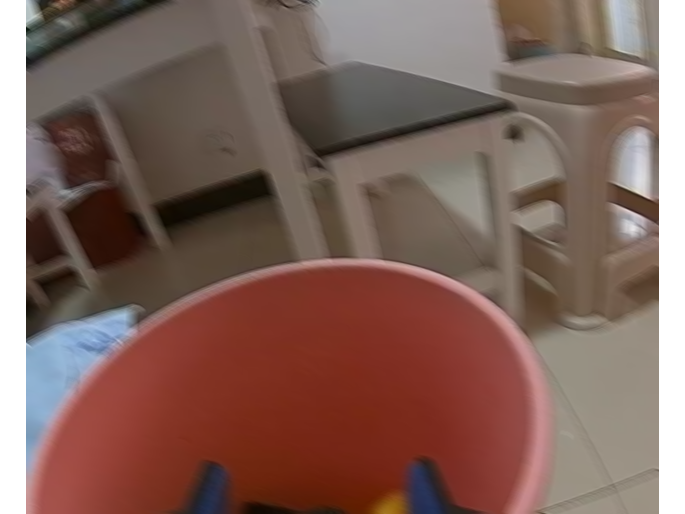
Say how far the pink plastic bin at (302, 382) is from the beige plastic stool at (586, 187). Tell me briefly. It's about 70.1cm.
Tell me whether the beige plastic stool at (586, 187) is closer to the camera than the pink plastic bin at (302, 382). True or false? false
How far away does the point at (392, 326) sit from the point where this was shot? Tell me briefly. 25.6cm, roughly.
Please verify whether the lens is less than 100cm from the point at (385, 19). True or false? false
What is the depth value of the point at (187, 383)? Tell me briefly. That's 26.6cm.
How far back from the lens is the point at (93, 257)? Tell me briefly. Its depth is about 170.5cm.
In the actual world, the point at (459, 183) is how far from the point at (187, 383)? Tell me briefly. About 147.4cm apart.
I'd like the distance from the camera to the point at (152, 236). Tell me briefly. 173.1cm.
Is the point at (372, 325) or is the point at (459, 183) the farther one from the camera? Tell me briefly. The point at (459, 183) is deeper.
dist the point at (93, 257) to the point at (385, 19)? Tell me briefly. My estimate is 136.9cm.
